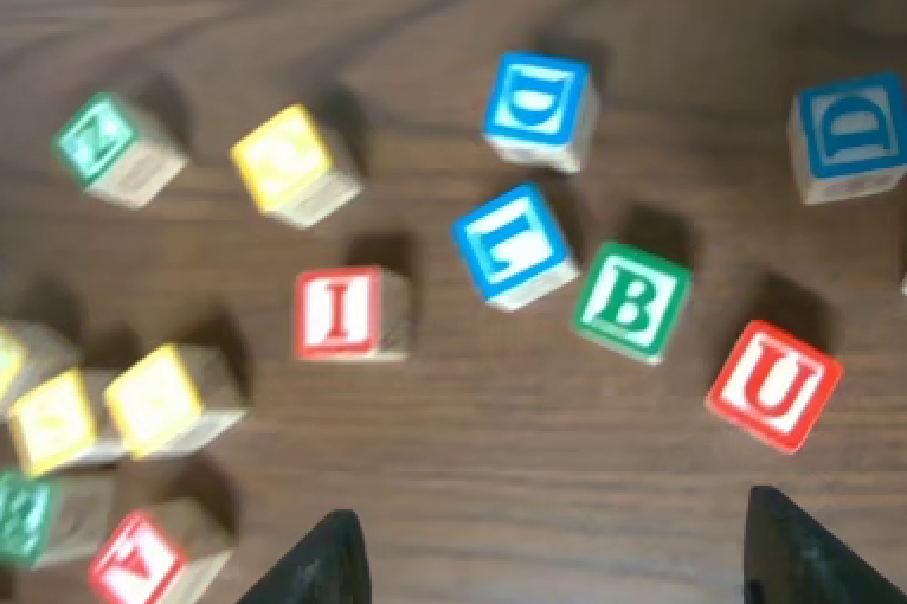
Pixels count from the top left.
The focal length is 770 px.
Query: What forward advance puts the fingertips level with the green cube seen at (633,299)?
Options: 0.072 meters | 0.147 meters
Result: 0.147 meters
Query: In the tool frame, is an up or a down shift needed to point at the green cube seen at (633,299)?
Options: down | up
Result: down
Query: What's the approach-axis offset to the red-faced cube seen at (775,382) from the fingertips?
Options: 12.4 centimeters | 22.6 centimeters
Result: 12.4 centimeters
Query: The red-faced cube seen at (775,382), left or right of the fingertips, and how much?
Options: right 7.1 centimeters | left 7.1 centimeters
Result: right 7.1 centimeters
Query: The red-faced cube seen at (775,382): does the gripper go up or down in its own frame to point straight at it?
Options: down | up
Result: down
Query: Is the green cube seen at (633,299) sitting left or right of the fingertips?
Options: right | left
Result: right
